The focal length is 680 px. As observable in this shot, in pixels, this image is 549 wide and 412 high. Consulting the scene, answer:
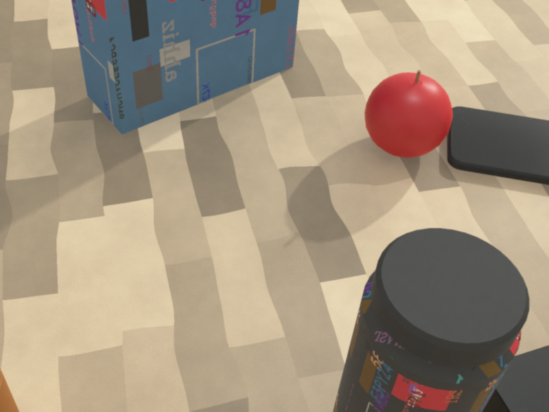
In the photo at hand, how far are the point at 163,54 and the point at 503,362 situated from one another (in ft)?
1.15

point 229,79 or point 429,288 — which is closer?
point 429,288

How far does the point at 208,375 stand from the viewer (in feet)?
1.29

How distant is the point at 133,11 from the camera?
47.0 cm

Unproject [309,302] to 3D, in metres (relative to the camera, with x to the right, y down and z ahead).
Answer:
(0.022, 0.061, 0.432)

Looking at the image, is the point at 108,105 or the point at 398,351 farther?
the point at 108,105

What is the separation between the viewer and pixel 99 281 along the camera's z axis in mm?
434

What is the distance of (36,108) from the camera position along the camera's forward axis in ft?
1.80

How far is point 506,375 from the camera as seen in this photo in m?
0.36

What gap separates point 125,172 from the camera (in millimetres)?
505

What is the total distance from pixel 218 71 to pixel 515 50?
298 millimetres

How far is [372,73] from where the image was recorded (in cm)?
61.4

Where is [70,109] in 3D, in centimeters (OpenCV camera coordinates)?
(-16.6, -7.8, 55.2)

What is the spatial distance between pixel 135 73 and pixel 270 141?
115 mm

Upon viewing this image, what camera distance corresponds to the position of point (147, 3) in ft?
1.55

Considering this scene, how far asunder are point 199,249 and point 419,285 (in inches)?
8.90

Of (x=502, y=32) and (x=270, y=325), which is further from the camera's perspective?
(x=502, y=32)

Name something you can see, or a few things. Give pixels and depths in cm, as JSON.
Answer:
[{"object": "jar", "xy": [434, 326], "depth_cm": 24.5}]
